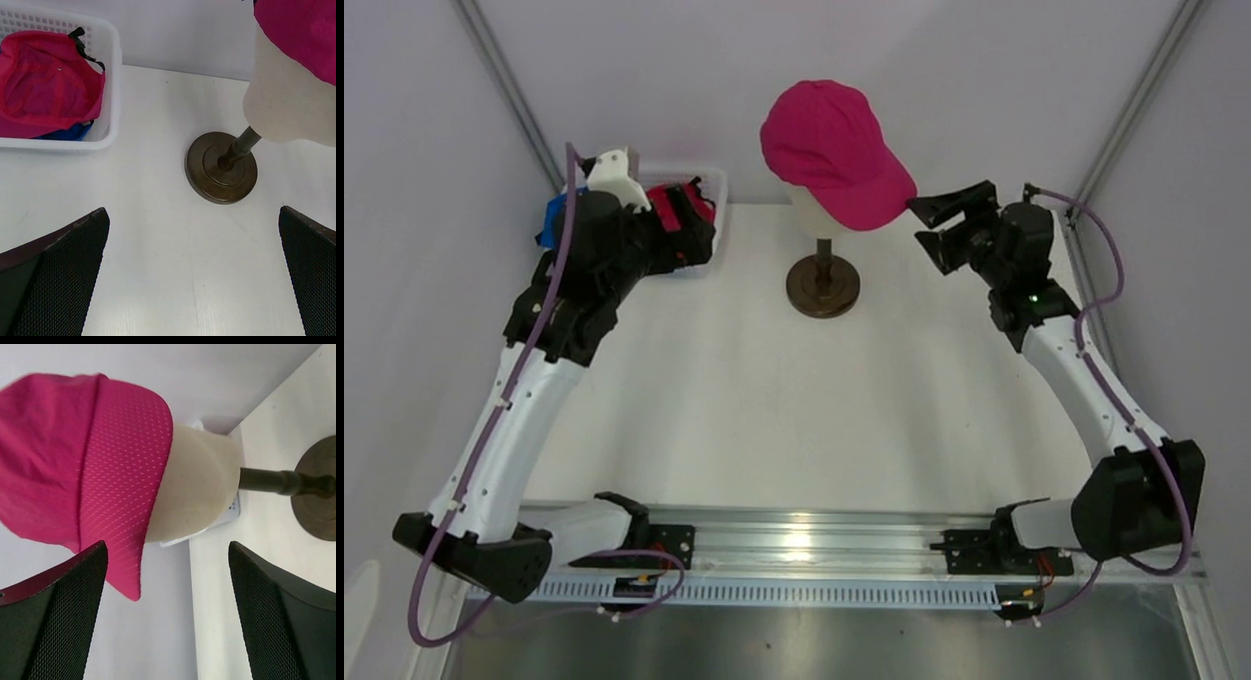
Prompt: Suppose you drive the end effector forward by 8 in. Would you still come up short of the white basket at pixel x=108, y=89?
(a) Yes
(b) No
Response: a

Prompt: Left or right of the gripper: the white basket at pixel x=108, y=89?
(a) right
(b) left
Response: b

